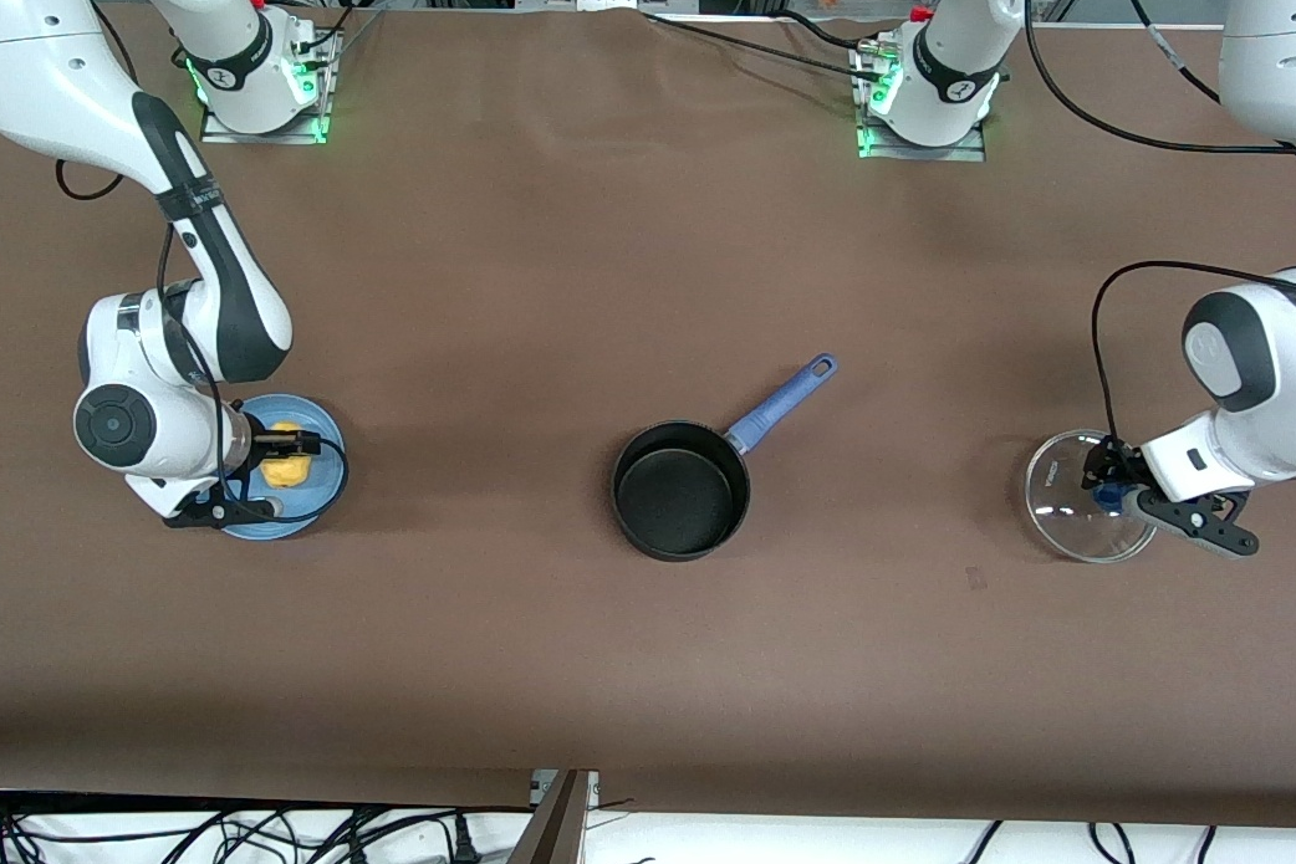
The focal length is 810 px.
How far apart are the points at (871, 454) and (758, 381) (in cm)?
18.0
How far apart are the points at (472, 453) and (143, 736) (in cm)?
52.3
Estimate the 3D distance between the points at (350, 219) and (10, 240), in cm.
50.3
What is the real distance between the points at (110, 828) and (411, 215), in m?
0.880
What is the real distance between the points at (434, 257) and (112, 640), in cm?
65.8
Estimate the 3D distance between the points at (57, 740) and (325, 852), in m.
0.362
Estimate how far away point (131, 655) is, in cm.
101.0
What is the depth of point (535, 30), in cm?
130.8
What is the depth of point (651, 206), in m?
1.211
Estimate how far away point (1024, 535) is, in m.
1.059
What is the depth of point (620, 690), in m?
1.000
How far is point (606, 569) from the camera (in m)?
1.044
